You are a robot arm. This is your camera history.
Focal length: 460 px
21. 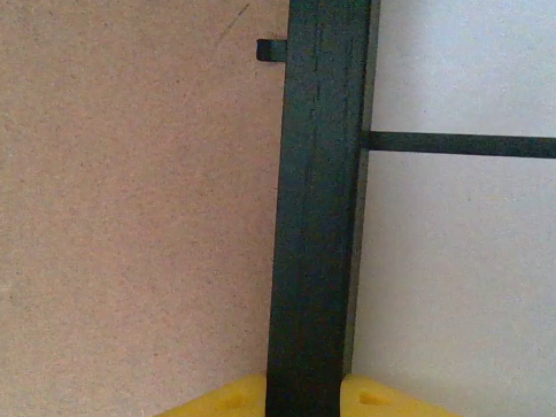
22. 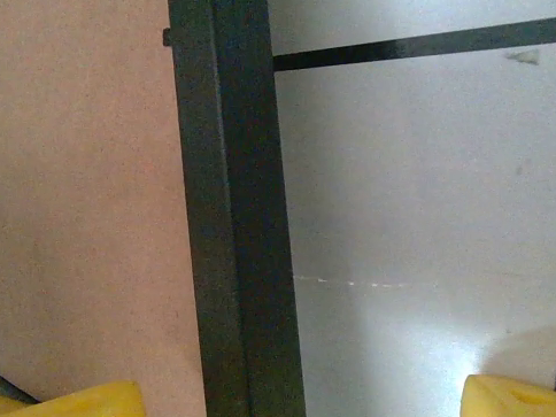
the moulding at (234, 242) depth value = 3.4 inches
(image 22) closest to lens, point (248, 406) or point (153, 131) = point (248, 406)
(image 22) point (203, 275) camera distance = 3.7 inches
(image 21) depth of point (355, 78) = 3.2 inches
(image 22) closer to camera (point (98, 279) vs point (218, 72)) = point (218, 72)
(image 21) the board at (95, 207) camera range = 4.5 inches
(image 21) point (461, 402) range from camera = 3.5 inches
